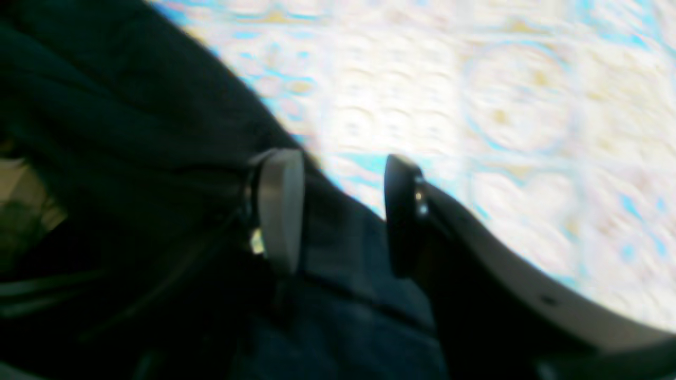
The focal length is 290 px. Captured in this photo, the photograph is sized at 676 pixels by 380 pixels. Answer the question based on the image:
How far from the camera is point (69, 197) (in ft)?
0.558

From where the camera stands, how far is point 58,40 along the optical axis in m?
0.185

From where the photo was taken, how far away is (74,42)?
185 millimetres

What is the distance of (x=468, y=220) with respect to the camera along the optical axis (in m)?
0.075

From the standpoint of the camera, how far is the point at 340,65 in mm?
209

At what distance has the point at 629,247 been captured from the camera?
19.7 cm

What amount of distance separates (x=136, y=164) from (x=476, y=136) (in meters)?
0.224

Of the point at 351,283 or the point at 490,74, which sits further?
the point at 490,74

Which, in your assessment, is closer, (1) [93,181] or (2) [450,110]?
(1) [93,181]

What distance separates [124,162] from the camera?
0.175m

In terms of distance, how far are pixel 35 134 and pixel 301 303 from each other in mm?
191

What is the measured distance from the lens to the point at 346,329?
170mm

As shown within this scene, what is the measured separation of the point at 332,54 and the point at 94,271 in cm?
20.5

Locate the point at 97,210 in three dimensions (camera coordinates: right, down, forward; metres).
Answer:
(-0.142, 0.012, 0.170)

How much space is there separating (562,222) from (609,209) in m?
0.037

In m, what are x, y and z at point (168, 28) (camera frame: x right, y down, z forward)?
(-0.117, -0.112, 0.198)

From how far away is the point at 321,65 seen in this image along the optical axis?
209 mm

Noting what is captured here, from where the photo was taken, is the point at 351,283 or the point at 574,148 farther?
the point at 574,148

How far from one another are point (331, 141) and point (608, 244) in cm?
20.3

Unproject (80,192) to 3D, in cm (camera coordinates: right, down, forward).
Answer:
(-15.3, 0.1, 17.1)

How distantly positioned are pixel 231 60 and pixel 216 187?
9.7 cm
